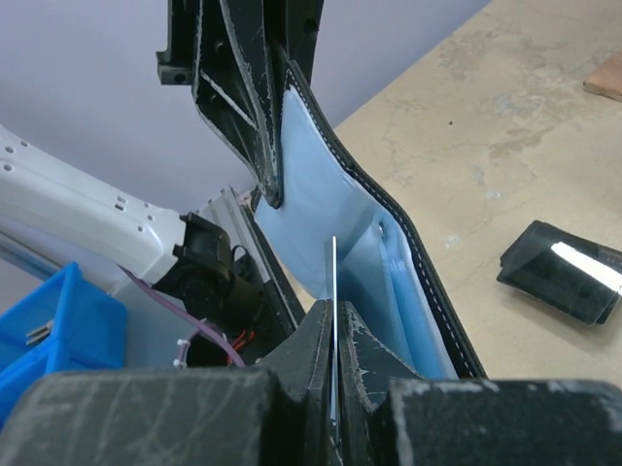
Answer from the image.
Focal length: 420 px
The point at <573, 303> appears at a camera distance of 31.6 centimeters.
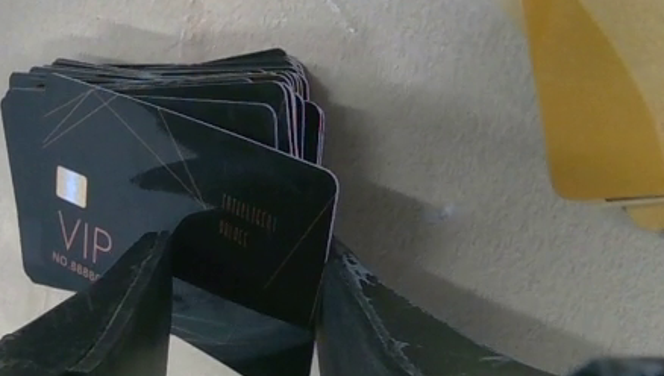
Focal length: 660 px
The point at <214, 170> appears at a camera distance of 13.6 centimeters.
